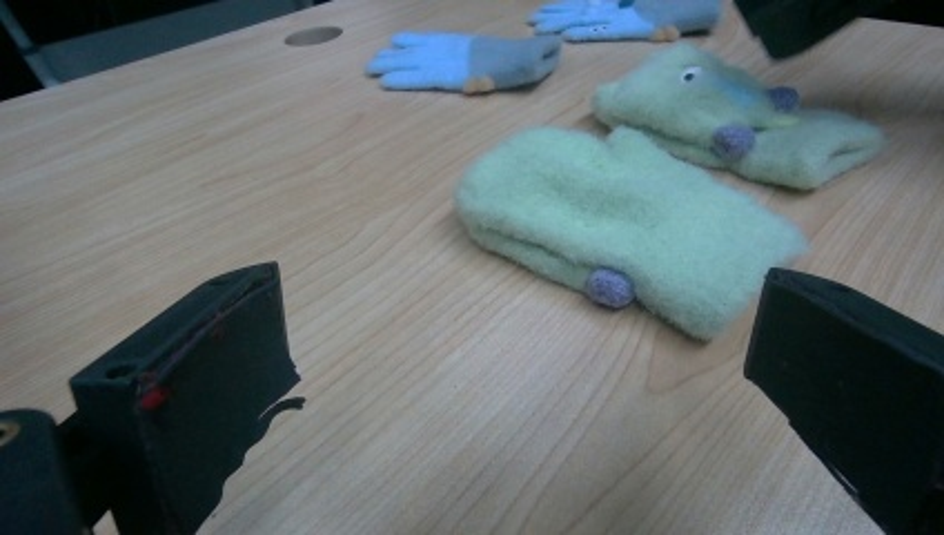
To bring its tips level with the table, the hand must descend 42 mm.
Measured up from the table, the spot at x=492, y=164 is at 27 mm.
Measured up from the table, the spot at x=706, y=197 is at 21 mm.
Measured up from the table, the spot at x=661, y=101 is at 23 mm.
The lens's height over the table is 125 mm.
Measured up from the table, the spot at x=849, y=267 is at 0 mm.
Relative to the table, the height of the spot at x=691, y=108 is 22 mm.
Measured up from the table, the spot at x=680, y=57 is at 33 mm.
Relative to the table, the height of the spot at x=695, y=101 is 24 mm.
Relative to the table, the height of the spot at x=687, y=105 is 23 mm.
